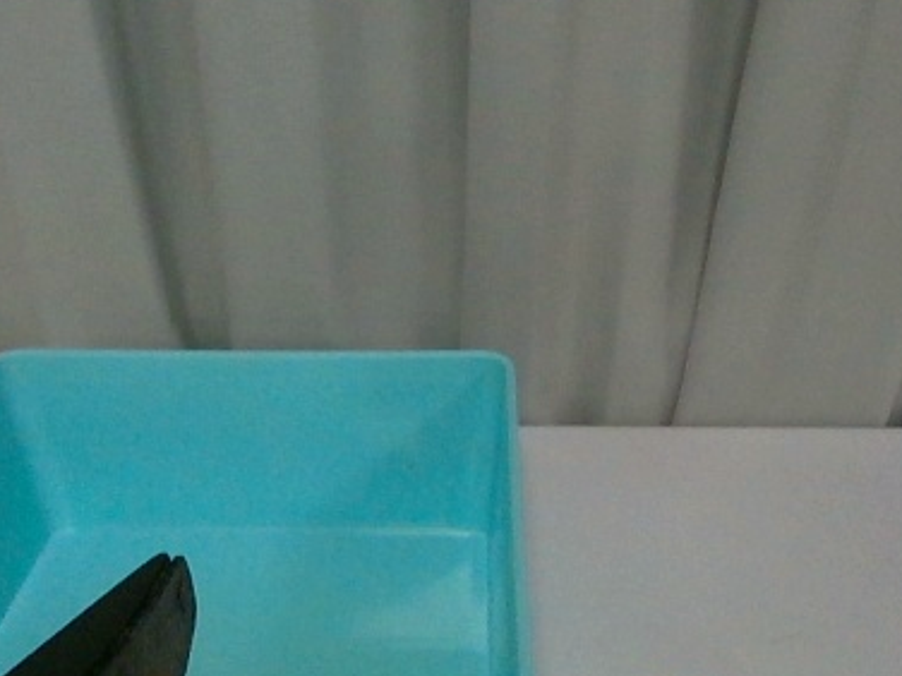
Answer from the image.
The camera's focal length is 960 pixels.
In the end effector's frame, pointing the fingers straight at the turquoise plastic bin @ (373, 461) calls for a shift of 59 millimetres left and 209 millimetres down.
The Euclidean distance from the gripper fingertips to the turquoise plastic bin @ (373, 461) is 375 millimetres.
